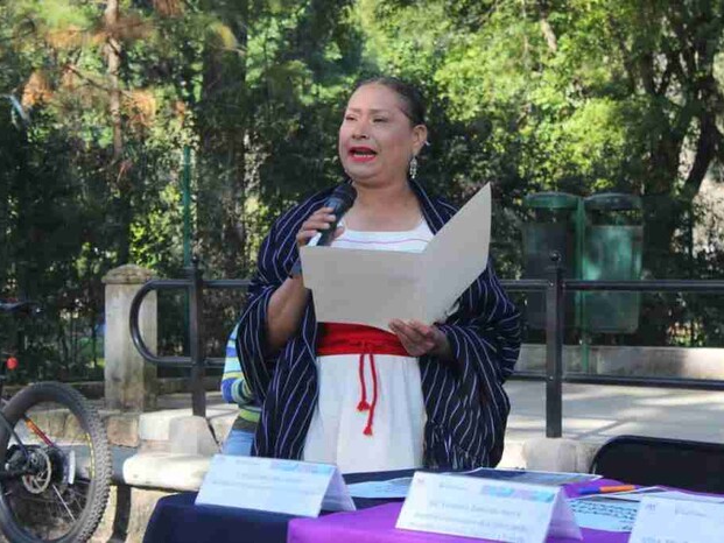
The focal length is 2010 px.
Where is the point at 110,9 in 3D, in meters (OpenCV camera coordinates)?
(-2.65, -2.75, 21.12)

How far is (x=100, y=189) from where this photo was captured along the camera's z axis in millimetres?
19770

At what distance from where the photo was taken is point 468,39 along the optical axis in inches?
1127

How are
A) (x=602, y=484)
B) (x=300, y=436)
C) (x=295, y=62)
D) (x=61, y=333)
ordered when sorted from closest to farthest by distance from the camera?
(x=602, y=484) → (x=300, y=436) → (x=61, y=333) → (x=295, y=62)

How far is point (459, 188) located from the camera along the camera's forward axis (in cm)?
2192

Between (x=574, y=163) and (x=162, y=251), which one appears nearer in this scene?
(x=162, y=251)

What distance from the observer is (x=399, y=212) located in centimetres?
471

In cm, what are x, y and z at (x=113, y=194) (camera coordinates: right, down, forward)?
(-245, -76, 1977)

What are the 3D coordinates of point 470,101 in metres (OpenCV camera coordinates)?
(1.45, -2.26, 26.79)

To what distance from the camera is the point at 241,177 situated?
2051cm

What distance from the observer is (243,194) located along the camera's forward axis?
66.2 ft

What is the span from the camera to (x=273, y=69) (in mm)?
23507

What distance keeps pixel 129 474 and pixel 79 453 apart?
500mm

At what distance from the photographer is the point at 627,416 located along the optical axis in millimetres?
13585

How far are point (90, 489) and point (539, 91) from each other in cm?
1832

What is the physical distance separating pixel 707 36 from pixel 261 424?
789 inches

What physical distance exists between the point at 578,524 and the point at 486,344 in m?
1.42

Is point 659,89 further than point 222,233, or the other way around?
point 659,89

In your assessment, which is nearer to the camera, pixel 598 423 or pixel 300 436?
pixel 300 436

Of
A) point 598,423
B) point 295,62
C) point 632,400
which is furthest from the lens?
point 295,62

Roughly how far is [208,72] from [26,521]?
1676 cm

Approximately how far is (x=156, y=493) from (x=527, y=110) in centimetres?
1917

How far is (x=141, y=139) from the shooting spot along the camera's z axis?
20307mm
